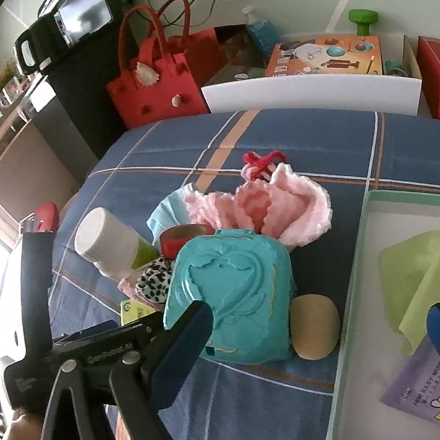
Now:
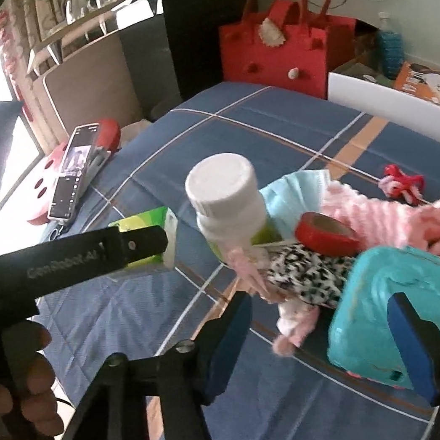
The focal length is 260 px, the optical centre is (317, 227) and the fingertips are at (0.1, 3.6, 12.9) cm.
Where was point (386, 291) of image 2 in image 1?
[188, 277]
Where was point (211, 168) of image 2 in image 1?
[86, 226]
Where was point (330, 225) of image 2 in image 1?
[185, 232]
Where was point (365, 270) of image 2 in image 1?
[177, 264]
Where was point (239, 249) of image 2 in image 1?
[125, 278]
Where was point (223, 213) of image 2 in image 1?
[99, 255]
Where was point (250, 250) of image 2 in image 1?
[132, 276]
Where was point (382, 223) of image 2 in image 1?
[224, 214]
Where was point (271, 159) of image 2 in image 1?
[160, 191]
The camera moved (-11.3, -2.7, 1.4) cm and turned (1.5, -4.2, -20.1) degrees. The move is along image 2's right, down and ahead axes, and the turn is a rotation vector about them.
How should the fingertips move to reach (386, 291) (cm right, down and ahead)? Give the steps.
Match in image 1: (188, 277)
Lens distortion: too large to triangulate
Estimated depth: about 13.5 cm
Right of the camera: about 3.8 cm
Down from the camera: about 3.5 cm
From the fingertips = (right, down, depth) - fingertips = (3.8, 3.5, 13.5) - (0.1, 3.6, 12.9) = (3.7, -0.1, 0.6) cm
Between the fingers? maybe
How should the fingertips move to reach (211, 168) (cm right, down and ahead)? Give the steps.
Match in image 1: (86, 226)
Lens distortion: too large to triangulate
Estimated depth: about 17.2 cm
Right of the camera: about -7.6 cm
Down from the camera: about -4.3 cm
From the fingertips = (right, down, depth) - fingertips = (-7.6, -4.3, 17.2) - (0.1, 3.6, 12.9) = (-7.7, -7.9, 4.3) cm
Between the fingers? no
